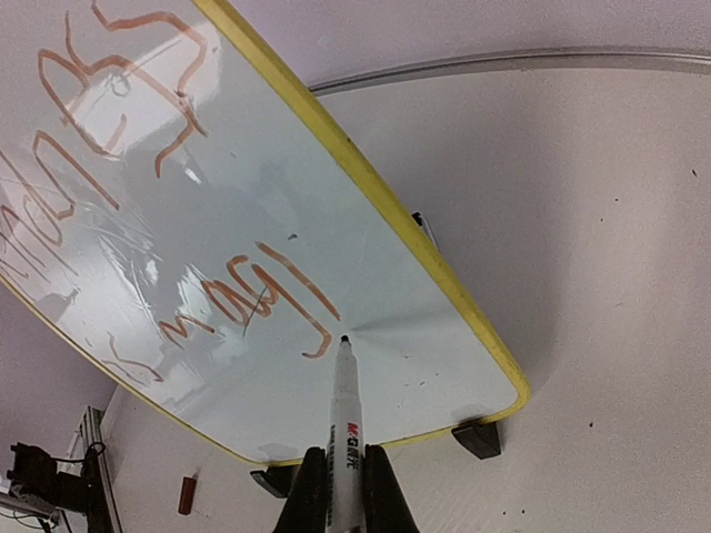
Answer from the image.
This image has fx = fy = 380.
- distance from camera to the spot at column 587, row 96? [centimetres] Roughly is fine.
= 24
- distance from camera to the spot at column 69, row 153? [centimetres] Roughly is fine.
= 11
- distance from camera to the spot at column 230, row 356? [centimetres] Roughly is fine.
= 17
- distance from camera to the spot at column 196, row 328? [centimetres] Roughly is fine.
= 16
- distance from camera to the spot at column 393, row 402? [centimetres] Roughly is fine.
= 18
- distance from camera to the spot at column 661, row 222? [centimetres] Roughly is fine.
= 17
